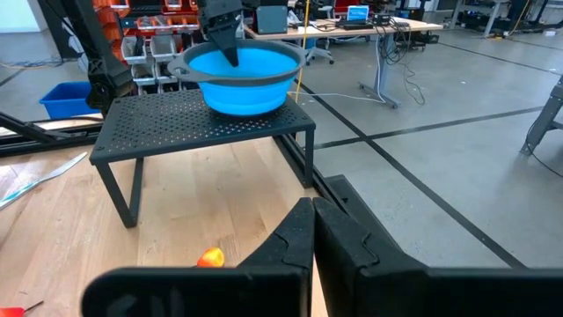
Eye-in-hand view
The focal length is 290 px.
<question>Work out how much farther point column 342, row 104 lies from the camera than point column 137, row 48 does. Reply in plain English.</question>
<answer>by 0.98 m</answer>
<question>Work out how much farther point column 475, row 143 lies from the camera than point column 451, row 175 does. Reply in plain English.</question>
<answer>by 0.40 m</answer>
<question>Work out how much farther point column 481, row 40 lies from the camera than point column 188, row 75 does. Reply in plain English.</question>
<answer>by 4.90 m</answer>
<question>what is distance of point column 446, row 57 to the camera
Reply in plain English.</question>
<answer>Roughly 4.62 m from the viewpoint.</answer>
